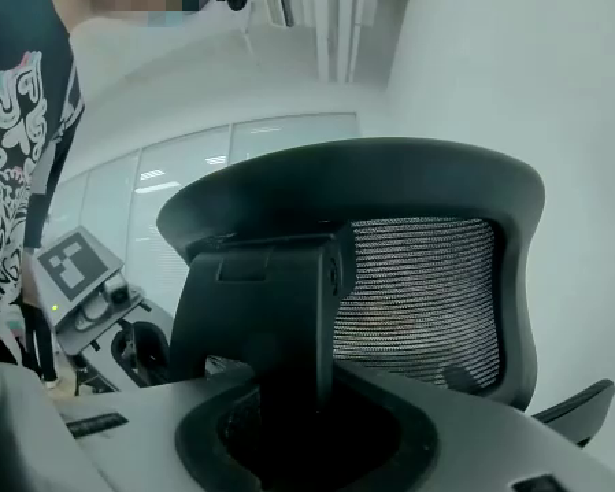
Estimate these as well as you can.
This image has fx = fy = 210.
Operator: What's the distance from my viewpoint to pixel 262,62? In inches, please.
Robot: 64.4 in
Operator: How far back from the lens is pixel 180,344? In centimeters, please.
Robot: 8.2 cm
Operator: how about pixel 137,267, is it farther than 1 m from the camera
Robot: yes
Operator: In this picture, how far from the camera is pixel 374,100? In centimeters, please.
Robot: 147.9 cm
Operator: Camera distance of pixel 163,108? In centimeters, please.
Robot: 172.8 cm
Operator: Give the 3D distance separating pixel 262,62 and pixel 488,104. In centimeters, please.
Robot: 206.7 cm
